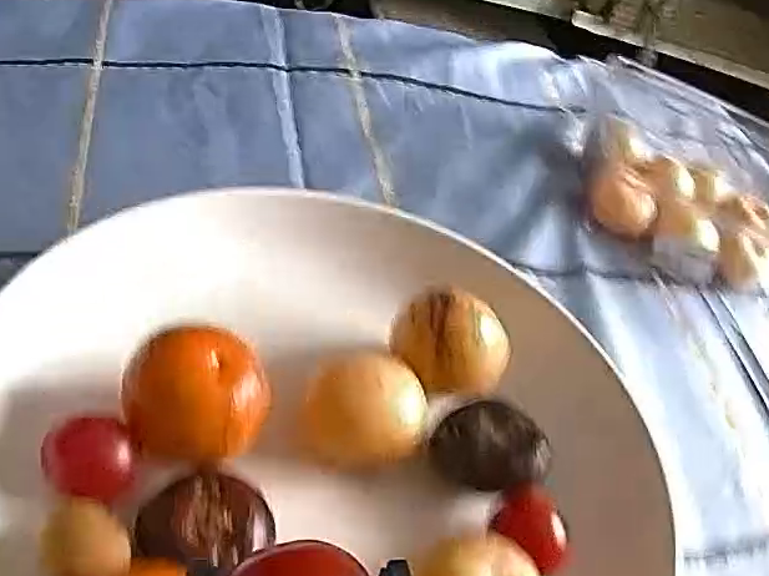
Could you tell me the width of the small red tomato at pixel (85, 454), in metres?
Answer:
0.030 m.
the depth at the small red tomato at pixel (85, 454), in metres?
Answer:
0.225 m.
